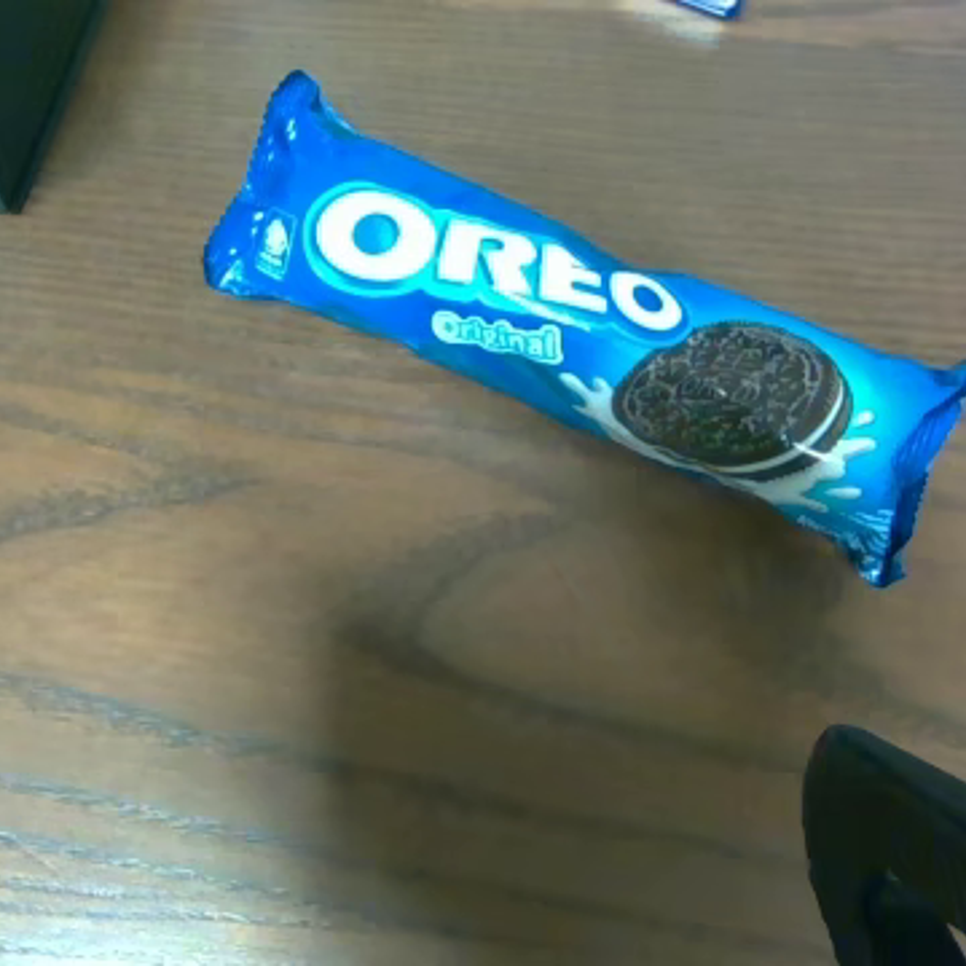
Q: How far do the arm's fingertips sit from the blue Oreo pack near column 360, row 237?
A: 14.4 centimeters
